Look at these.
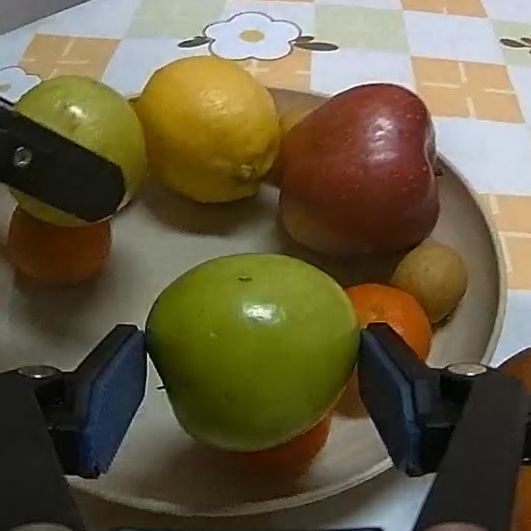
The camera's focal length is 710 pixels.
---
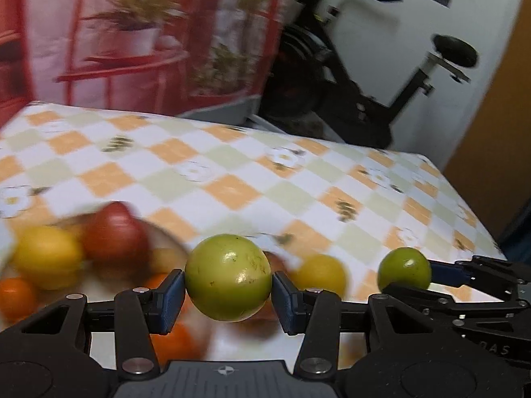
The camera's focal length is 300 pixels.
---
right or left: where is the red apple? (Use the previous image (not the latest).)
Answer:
Right.
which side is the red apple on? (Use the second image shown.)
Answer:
Left.
